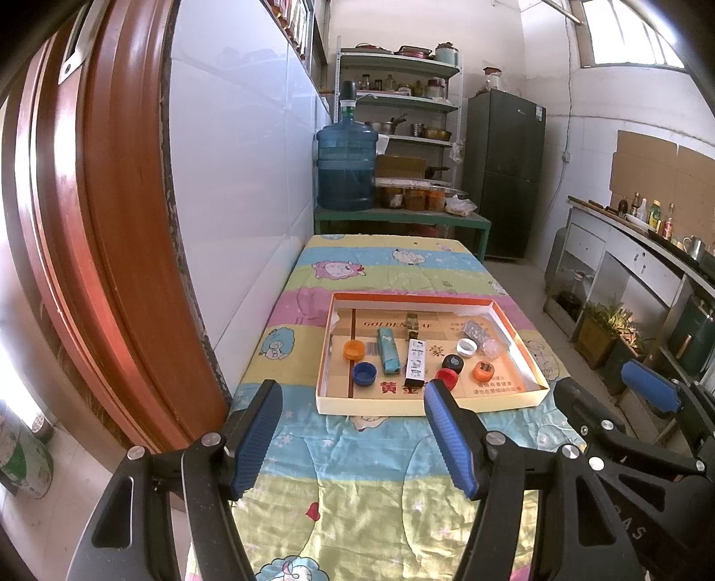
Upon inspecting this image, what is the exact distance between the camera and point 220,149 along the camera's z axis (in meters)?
0.242

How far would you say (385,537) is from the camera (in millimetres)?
182

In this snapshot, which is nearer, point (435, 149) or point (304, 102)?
point (304, 102)

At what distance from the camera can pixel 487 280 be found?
614 millimetres

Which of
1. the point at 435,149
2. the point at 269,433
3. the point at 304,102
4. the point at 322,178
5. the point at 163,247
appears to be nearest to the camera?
the point at 269,433

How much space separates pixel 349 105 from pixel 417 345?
1057 mm

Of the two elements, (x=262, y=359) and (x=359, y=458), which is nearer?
(x=359, y=458)

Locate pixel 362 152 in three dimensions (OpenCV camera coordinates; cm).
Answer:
(3.6, -67.2, 101.2)

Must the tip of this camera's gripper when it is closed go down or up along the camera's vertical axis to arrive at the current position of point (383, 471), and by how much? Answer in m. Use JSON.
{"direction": "down", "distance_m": 0.124}

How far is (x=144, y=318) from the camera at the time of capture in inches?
6.42

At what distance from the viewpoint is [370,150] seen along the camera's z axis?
102.2 cm

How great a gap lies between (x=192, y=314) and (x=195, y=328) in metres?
0.015

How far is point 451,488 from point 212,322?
0.303 metres

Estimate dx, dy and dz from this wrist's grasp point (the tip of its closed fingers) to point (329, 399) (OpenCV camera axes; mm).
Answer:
(-26, 58, 151)

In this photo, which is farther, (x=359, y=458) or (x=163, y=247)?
(x=359, y=458)

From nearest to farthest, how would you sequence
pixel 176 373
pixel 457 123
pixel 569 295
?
1. pixel 176 373
2. pixel 569 295
3. pixel 457 123

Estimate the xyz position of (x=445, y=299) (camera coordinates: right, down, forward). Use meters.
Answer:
(0.163, -0.023, 0.470)

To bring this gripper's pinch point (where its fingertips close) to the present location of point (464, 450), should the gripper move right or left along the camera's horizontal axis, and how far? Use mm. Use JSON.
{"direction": "right", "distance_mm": 35}

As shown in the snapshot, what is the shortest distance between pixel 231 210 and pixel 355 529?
373 millimetres

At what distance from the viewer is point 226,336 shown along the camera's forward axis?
0.306 metres

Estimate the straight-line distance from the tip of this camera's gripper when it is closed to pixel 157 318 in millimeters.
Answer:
168

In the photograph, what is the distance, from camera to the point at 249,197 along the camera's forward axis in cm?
35.8

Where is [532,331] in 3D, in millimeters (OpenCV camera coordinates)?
(337, 37, 441)

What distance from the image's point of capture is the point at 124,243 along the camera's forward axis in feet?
0.436

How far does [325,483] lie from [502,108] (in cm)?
236.1

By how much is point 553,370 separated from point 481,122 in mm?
2113

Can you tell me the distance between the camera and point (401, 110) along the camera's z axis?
6.126 feet
